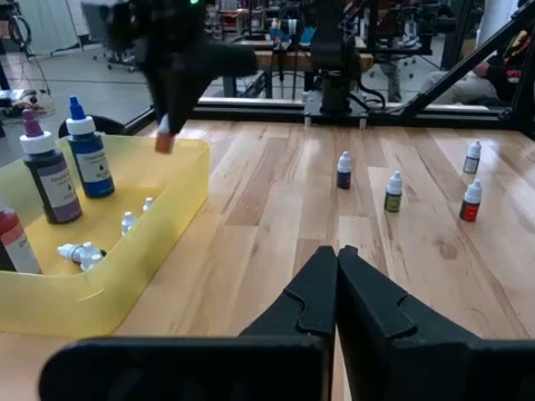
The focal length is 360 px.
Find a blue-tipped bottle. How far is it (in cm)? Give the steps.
Pixel: (85, 140)
Endpoints: (71, 151), (102, 141)
Size in pixels = √((102 − 71)² + (151 − 141)²) = 33 px
True size ≈ 3.6 cm
Depth = focal length × true size / size in pixels = 360 × 3.6 / 33 = 39.3 cm
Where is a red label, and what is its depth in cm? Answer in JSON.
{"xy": [472, 209], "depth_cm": 41.0}
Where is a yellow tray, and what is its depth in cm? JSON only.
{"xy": [65, 302], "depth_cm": 24.4}
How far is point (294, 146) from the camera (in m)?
0.627
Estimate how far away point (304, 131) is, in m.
0.697
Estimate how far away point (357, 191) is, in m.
0.480
